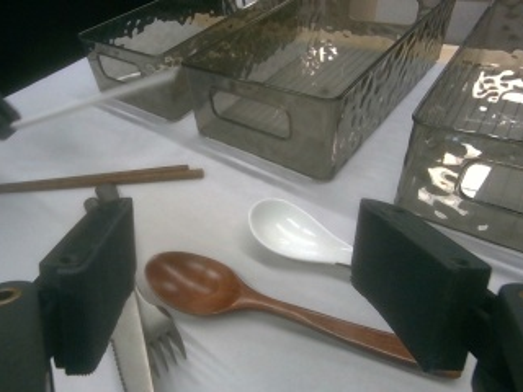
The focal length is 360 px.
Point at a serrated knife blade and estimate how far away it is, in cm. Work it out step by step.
Position in the image: (129, 345)
Endpoints: (113, 348), (145, 341)
Apparent size = sqrt((145 - 113)^2 + (348 - 341)^2) = 33 px
True size ≈ 1.8 cm
Distance from the camera = focal length * true size / apparent size = 360 * 1.8 / 33 = 19.6 cm
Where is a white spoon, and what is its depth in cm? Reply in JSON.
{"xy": [290, 232], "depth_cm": 24.6}
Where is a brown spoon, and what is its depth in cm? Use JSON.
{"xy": [193, 281], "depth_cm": 22.2}
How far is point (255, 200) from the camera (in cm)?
29.0
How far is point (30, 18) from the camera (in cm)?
76.3
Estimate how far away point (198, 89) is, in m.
0.32
